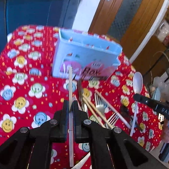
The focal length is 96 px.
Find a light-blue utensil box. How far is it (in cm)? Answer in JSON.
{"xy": [87, 55], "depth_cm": 21.0}
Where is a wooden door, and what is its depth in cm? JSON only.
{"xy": [128, 7], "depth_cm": 91.9}
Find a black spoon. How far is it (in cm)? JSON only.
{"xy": [124, 110], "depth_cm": 23.4}
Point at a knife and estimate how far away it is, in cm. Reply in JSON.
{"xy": [79, 89], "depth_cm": 24.7}
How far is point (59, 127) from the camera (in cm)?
7.8
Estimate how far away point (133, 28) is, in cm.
110.4
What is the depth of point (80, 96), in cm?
23.9
